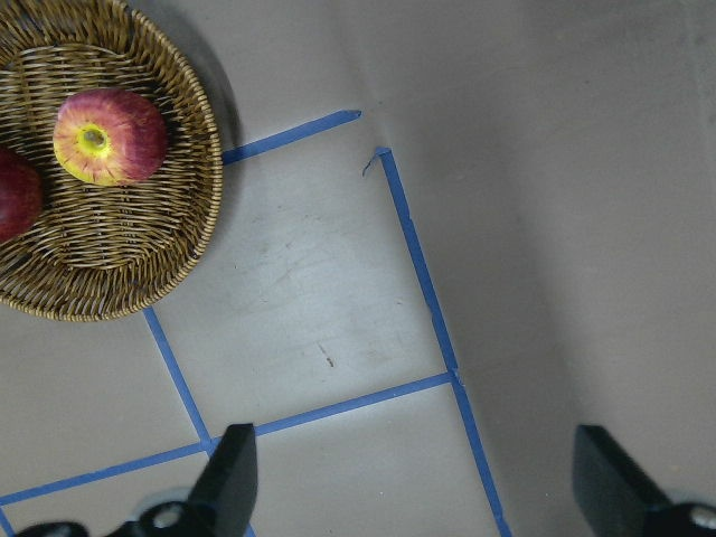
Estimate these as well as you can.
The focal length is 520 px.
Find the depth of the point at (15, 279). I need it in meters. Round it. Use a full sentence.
Along the camera's viewing axis, the point at (15, 279) is 0.42 metres out.
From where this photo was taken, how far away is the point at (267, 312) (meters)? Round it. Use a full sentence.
Relative to the camera, the point at (267, 312) sits at a depth of 0.44 metres.
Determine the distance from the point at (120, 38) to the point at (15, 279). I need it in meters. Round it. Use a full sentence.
The real-world distance between the point at (120, 38) and the point at (15, 279) is approximately 0.21 metres.
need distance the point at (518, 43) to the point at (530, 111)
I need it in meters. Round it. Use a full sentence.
The Euclidean distance from the point at (518, 43) to the point at (530, 111) measures 0.05 metres.
